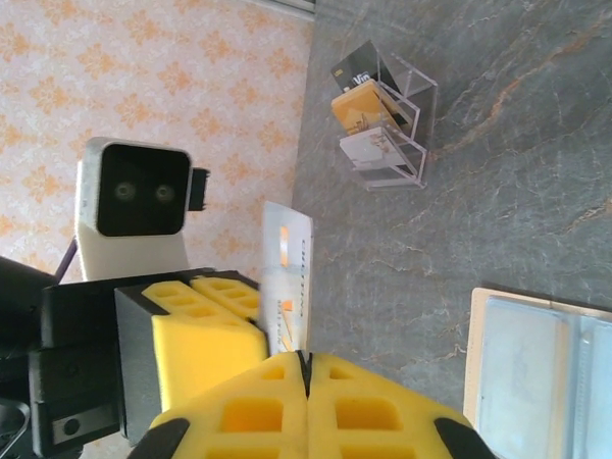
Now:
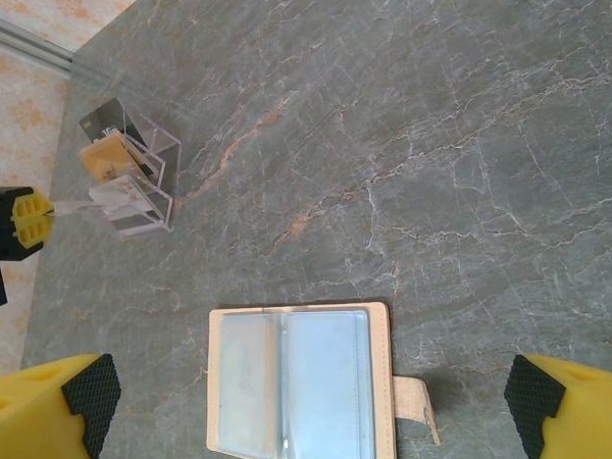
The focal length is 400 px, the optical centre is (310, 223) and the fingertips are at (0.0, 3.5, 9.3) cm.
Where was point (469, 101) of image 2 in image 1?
out of view
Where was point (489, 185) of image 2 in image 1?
out of view
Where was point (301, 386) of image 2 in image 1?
[610, 420]
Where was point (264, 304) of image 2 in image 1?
[552, 297]
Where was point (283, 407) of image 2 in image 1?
[575, 434]
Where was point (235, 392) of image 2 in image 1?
[503, 388]
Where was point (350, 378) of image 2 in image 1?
out of view
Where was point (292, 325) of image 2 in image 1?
[601, 338]
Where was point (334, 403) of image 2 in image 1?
out of view
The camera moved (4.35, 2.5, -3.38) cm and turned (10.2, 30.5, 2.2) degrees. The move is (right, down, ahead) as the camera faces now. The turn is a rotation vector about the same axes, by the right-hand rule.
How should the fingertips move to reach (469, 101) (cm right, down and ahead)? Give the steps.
In image 1: out of view, so can't triangulate
Depth ≈ 22.4 cm
Right of the camera = (x - centre x) * depth / focal length = (469 - 310) * 22.4 / 400 = 8.9 cm
Down from the camera = (y - centre y) * depth / focal length = (101 - 223) * 22.4 / 400 = -6.8 cm
Offset = (right, down, depth) - fingertips = (8.9, -6.8, 22.4) - (0.0, 3.5, 9.3) = (8.9, -10.3, 13.1) cm
Would the fingertips close on that exact spot? no
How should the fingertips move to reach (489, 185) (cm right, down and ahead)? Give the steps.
In image 1: out of view, so can't triangulate
Depth ≈ 21.0 cm
Right of the camera = (x - centre x) * depth / focal length = (489 - 310) * 21.0 / 400 = 9.4 cm
Down from the camera = (y - centre y) * depth / focal length = (185 - 223) * 21.0 / 400 = -2.0 cm
Offset = (right, down, depth) - fingertips = (9.4, -2.0, 21.0) - (0.0, 3.5, 9.3) = (9.4, -5.5, 11.7) cm
Would the fingertips close on that exact spot? no
